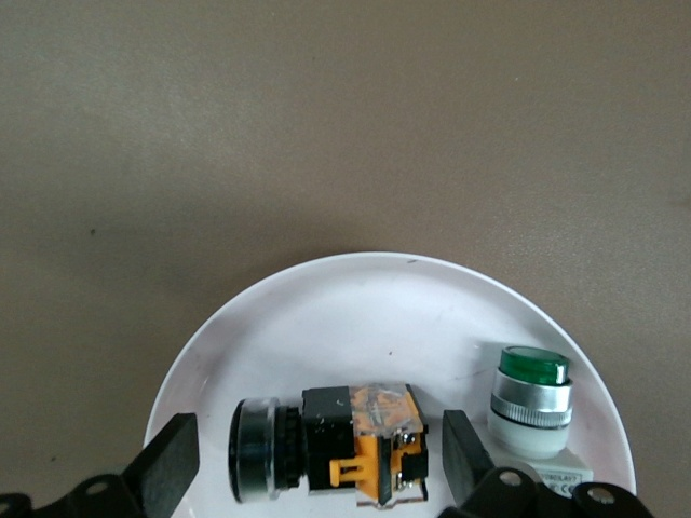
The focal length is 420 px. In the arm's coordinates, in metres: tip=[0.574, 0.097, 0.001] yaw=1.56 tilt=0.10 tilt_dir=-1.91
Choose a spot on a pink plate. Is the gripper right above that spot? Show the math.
Pink plate: pixel (356, 313)
Going straight down, the gripper lands at: (322, 421)
Offset right in the image: about 0.014 m
Offset up in the image: about 0.041 m
Image right, in the arm's axes = (cos(yaw), sin(yaw)) = (cos(1.56), sin(1.56)) = (0.011, 1.000)
Image up, in the arm's axes = (-sin(yaw), cos(yaw)) = (-1.000, 0.011)
Move = offset right * image right + offset up * image up = 0.014 * (0.011, 1.000) + 0.041 * (-1.000, 0.011) = (-0.041, 0.014) m
Goal = tip + move = (0.574, 0.097) + (-0.041, 0.014) = (0.533, 0.111) m
Distance to move = sqrt((-0.041)^2 + 0.014^2) = 0.043 m
Lined up (within 0.02 m)? 0.043 >= 0.02, so no
